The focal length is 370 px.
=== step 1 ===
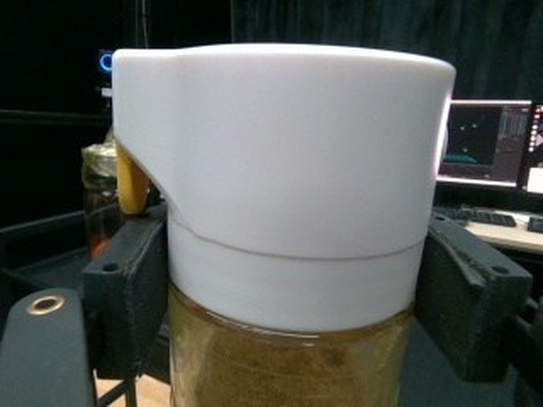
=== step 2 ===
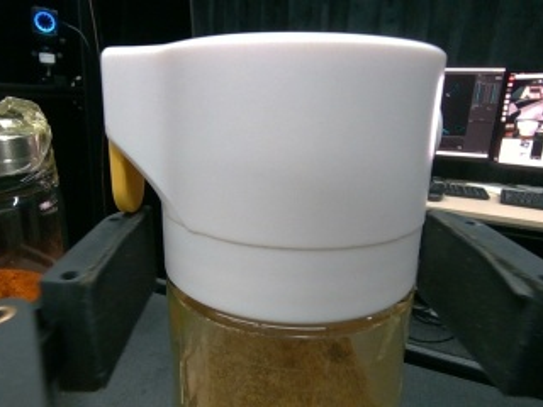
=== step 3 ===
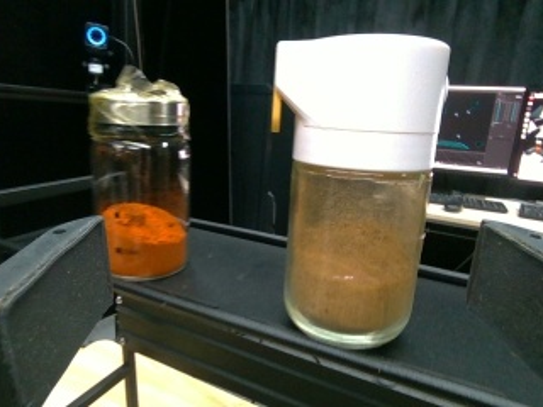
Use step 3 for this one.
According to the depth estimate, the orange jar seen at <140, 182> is 0.20 metres from the camera.
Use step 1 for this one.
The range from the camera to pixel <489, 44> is 2.07 metres.
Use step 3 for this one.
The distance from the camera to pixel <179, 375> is 0.52 metres.
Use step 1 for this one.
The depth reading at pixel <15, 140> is 1.06 metres.
